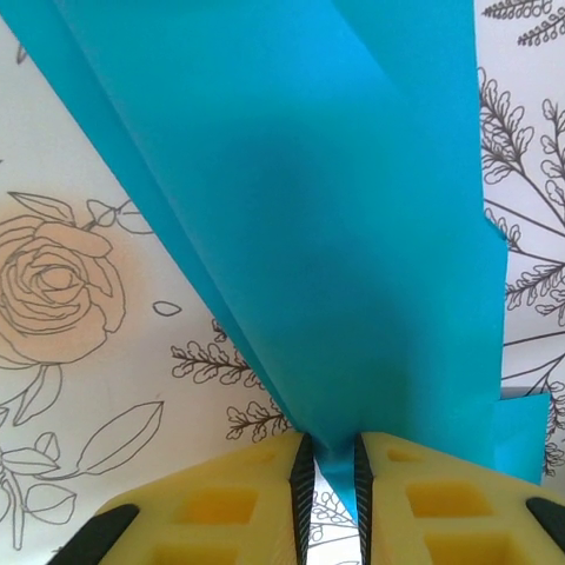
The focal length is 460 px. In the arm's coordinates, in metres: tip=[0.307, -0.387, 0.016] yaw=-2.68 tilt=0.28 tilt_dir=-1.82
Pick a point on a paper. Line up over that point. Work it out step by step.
Paper: pixel (319, 212)
Going straight down, the gripper lands at: (331, 451)
Gap right in the picture ~ -0.002 m
Gap up in the picture ~ 0.049 m
Picture right, in the arm's axes = (cos(yaw), sin(yaw)) = (cos(-2.68), sin(-2.68)) = (-0.895, -0.445)
Picture up, in the arm's axes = (-sin(yaw), cos(yaw)) = (0.445, -0.895)
Move = gap right * picture right + gap up * picture up = -0.002 * (-0.895, -0.445) + 0.049 * (0.445, -0.895) = (0.024, -0.043) m
Target = tip + move = (0.307, -0.387) + (0.024, -0.043) = (0.331, -0.430) m
Length of the move = sqrt(0.024**2 + (-0.043)**2) = 0.049 m
Lined up before the move (within 0.02 m)? 0.049 >= 0.02, so no
